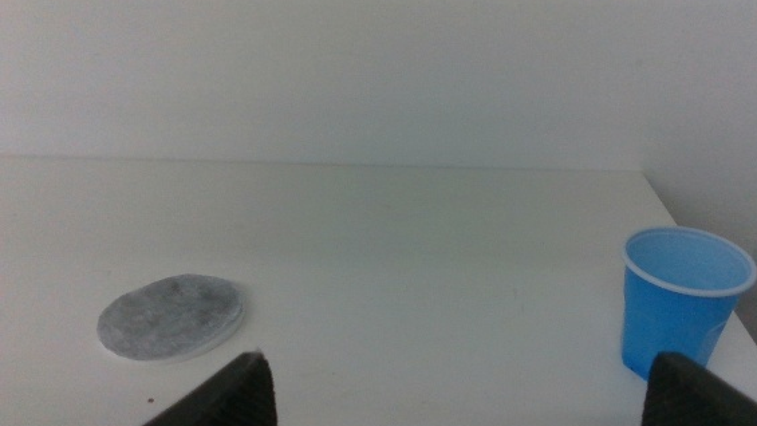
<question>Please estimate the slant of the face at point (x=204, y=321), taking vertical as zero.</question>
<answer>Roughly 89°</answer>
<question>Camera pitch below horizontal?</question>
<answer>Roughly 27°</answer>
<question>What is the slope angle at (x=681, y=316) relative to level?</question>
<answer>Roughly 86°</answer>
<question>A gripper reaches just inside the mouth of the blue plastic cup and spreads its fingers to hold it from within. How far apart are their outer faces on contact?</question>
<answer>Roughly 0.060 metres</answer>
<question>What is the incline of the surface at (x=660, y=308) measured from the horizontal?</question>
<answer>Roughly 84°</answer>
